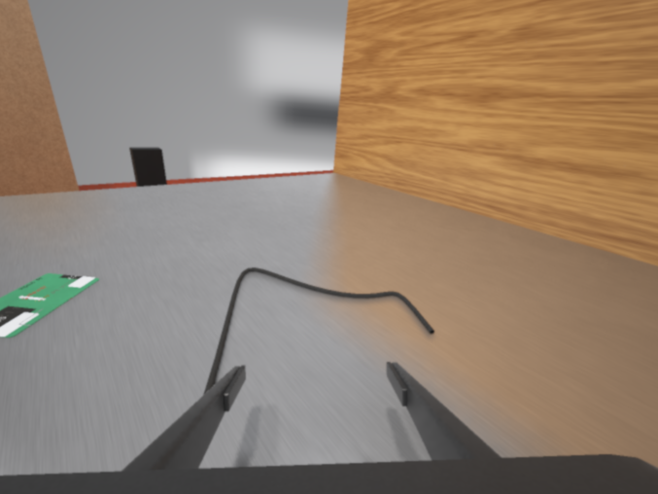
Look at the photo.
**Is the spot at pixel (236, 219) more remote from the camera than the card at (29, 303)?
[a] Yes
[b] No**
[a]

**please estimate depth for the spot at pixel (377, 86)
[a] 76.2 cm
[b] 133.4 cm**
[a]

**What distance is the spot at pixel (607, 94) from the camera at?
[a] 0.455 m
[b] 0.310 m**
[a]

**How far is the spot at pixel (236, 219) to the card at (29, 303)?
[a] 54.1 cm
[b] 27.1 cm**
[b]

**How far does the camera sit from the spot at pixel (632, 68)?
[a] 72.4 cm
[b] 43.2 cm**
[b]

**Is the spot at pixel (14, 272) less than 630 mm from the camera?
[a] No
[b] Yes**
[b]

